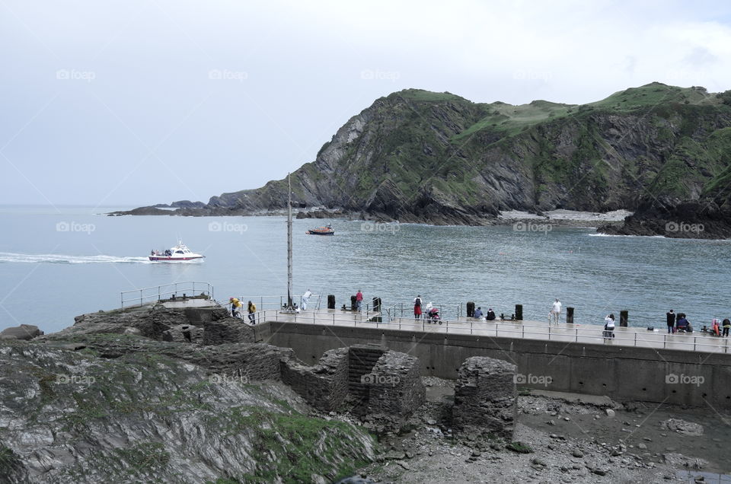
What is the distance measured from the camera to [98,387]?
1559 cm

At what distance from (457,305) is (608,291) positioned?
23.4m

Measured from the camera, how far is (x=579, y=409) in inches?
995

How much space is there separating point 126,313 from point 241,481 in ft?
63.9

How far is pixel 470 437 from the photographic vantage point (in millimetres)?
21328

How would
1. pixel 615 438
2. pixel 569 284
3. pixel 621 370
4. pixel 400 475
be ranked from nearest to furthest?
pixel 400 475 < pixel 615 438 < pixel 621 370 < pixel 569 284

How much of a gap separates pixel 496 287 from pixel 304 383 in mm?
50990

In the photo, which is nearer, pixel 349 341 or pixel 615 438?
pixel 615 438

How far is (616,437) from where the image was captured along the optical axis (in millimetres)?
22344

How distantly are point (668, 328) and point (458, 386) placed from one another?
15.5 meters

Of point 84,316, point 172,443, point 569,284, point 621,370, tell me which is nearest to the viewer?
point 172,443

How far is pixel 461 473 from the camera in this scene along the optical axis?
18.4m

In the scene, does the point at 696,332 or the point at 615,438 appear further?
the point at 696,332

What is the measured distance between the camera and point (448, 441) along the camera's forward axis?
2112 cm

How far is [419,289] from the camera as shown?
67.9 metres

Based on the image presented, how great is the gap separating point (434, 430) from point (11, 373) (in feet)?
47.8

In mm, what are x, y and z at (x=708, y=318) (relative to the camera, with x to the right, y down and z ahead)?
(31577, 7044, 52375)

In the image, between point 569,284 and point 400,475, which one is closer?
point 400,475

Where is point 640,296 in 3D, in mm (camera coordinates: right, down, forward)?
(31839, 6297, 65812)

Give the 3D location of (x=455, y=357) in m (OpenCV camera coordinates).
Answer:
(4.64, 5.93, 29.27)

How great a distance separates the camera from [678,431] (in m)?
23.1

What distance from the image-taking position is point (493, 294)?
213ft

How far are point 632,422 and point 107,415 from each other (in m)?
20.4
